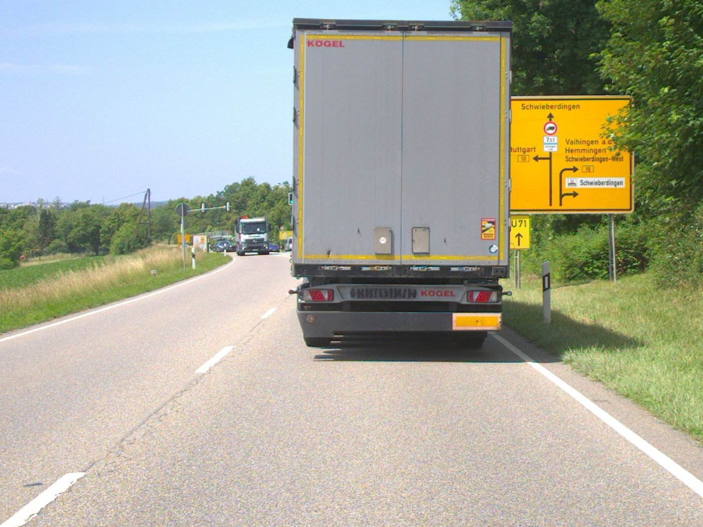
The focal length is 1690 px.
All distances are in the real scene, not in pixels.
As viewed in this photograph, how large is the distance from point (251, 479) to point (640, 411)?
5.41m

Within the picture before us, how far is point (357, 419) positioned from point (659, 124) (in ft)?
73.6

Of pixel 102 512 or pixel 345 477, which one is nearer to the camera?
pixel 102 512

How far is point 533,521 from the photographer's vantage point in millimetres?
9069

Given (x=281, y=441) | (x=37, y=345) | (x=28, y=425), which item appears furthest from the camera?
(x=37, y=345)

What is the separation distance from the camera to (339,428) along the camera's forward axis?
13.3 m

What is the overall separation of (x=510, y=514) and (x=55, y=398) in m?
7.87

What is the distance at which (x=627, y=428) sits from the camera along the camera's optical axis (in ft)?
44.2

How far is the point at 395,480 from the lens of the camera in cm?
1052

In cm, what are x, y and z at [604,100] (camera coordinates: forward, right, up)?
(4362, 655, 419)

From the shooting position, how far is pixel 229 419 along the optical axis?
1395 centimetres

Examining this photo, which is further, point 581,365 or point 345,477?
point 581,365

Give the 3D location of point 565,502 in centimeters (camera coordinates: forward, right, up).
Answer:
(983, 124, -138)

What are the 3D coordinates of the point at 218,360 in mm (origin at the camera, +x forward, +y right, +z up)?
(20220, -1587, -1145)

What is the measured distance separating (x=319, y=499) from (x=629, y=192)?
114 ft

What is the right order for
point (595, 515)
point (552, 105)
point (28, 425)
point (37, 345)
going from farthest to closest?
point (552, 105) > point (37, 345) > point (28, 425) > point (595, 515)

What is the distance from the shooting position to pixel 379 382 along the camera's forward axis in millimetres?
17460

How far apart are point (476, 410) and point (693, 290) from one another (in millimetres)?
21152

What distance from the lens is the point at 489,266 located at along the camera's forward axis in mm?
19042

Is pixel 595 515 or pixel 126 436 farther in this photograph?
pixel 126 436

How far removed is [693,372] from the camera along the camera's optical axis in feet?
58.6

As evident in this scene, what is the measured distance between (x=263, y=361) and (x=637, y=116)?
25.4 meters

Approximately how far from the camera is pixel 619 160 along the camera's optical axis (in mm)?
43621
